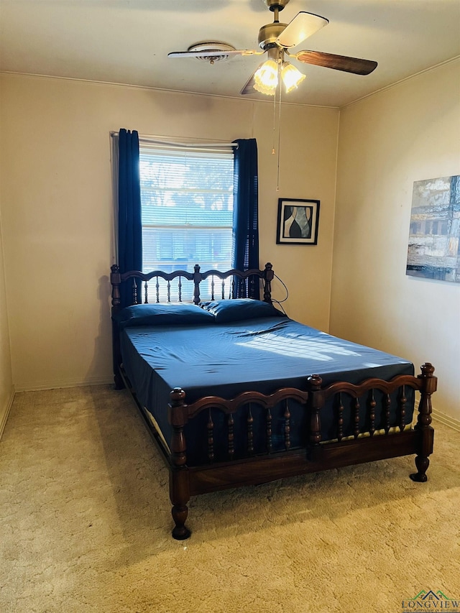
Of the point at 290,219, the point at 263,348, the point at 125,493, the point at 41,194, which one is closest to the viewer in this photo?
the point at 125,493

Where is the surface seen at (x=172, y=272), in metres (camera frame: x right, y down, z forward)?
(-0.56, -0.34, 4.20)

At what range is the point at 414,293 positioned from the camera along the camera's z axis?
3.66m

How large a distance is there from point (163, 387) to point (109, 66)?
267 centimetres

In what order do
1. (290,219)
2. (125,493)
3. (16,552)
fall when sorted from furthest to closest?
(290,219), (125,493), (16,552)

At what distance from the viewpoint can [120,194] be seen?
3859 mm

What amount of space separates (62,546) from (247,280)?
294cm

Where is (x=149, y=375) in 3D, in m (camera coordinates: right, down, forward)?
(-0.49, 0.42, 2.60)

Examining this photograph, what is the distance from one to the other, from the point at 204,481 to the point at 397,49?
3.15m

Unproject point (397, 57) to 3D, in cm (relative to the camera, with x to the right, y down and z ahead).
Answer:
(125, -186, 318)

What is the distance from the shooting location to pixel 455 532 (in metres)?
2.11

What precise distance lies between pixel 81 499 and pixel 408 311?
294 centimetres

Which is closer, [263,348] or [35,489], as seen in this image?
[35,489]

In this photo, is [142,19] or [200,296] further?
[200,296]

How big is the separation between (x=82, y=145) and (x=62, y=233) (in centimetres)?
80

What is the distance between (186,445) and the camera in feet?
6.88

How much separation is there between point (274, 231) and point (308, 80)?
144cm

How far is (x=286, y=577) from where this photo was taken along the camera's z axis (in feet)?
5.98

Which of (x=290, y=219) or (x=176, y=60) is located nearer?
(x=176, y=60)

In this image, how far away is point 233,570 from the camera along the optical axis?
1860 millimetres

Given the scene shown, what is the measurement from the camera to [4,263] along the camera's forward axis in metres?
3.72

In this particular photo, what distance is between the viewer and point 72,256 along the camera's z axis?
12.9 feet

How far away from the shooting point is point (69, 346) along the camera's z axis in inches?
158
